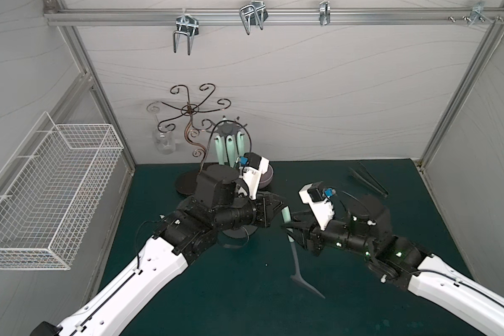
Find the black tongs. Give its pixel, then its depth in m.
(377, 187), 1.159 m
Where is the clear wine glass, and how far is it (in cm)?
(162, 139), 100.7 cm
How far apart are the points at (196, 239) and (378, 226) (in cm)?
30.4
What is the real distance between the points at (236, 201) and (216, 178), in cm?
10.0
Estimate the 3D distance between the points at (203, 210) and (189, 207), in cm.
3.0
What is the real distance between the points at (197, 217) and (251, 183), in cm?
13.7
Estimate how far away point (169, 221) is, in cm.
50.3
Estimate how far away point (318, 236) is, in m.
0.617
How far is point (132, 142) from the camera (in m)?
1.181
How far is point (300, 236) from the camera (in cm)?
66.0
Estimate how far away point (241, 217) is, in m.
0.589
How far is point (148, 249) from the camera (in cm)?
47.6
